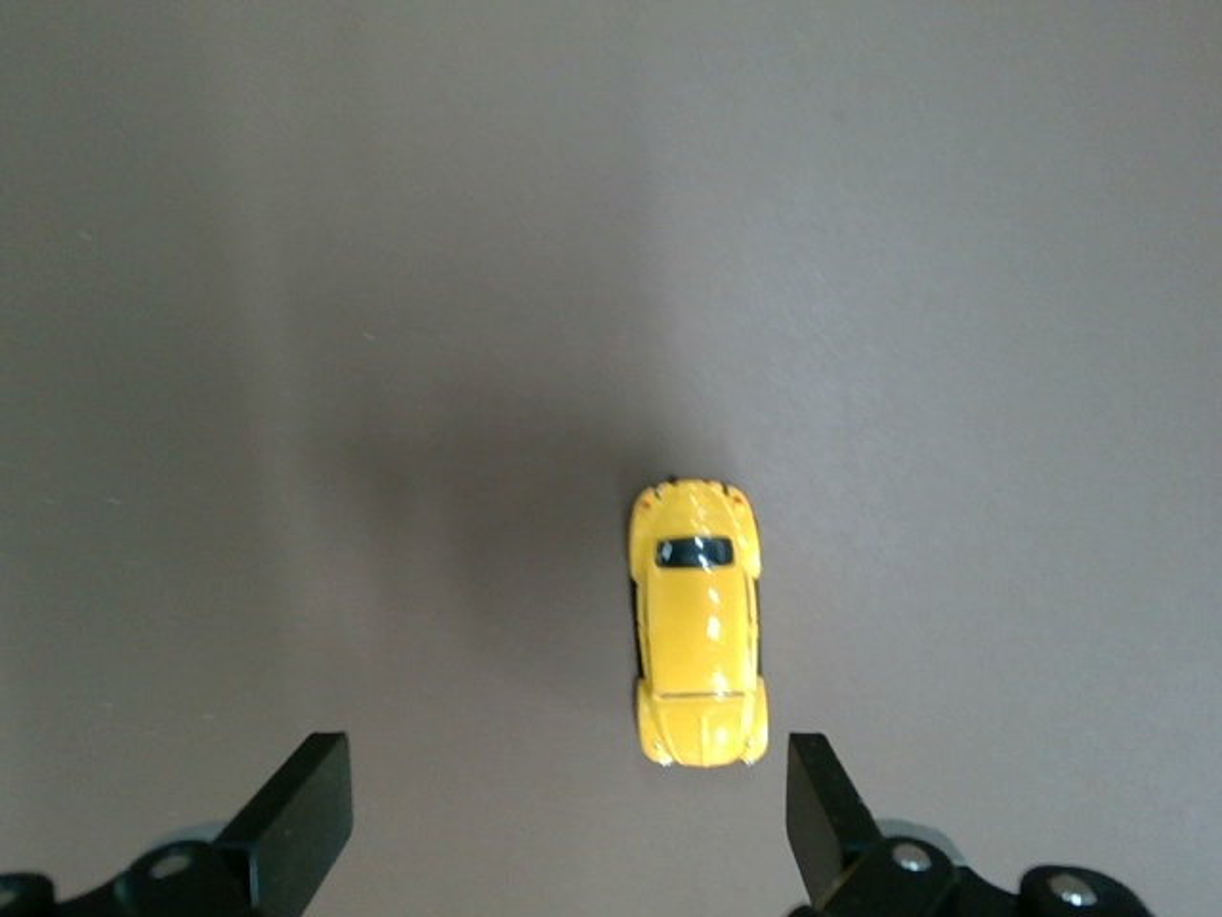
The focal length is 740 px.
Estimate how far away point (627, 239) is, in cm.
26.7
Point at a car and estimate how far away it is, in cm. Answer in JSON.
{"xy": [695, 619], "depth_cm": 25.0}
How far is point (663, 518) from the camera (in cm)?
26.2
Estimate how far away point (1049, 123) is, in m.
0.251
